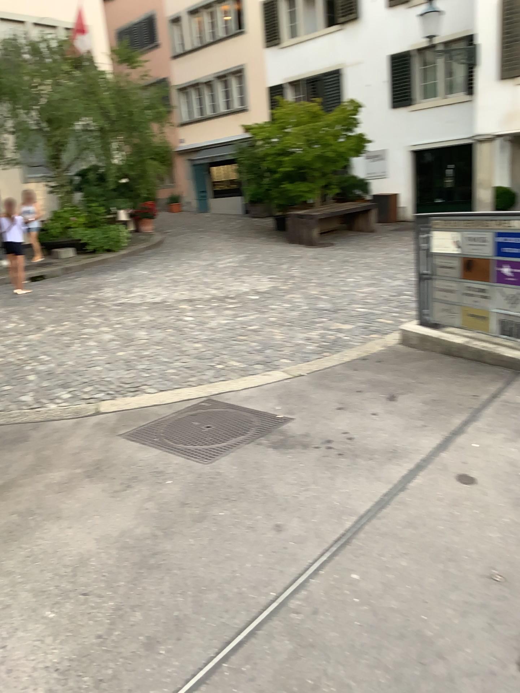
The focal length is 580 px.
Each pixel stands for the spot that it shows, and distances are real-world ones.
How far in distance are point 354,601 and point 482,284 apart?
315 cm

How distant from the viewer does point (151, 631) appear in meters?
1.95

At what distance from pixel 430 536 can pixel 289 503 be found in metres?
0.66

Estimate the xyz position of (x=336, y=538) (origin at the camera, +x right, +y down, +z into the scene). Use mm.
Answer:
(310, 805, 2387)

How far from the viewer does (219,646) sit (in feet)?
6.11

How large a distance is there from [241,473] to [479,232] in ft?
9.09

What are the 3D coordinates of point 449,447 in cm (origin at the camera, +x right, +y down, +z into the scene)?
(102, 56, 313)

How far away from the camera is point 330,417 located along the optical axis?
3.78 m

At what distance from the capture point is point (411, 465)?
2.96m

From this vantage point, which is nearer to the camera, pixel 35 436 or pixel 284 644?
pixel 284 644

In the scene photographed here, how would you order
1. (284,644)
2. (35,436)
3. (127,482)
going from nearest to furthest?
(284,644) → (127,482) → (35,436)

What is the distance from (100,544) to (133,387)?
93.2 inches

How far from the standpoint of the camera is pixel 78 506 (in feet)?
9.31

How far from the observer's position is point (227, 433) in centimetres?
367

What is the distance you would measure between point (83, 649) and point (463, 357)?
372cm

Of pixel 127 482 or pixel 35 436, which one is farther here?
pixel 35 436

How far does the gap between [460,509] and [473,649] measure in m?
0.82

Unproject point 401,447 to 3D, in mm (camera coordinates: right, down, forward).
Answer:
(777, 568, 3203)

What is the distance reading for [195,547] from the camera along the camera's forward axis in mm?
2410

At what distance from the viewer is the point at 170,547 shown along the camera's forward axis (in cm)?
243

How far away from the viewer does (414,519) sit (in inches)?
97.3

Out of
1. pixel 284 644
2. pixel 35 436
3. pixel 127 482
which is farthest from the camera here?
pixel 35 436
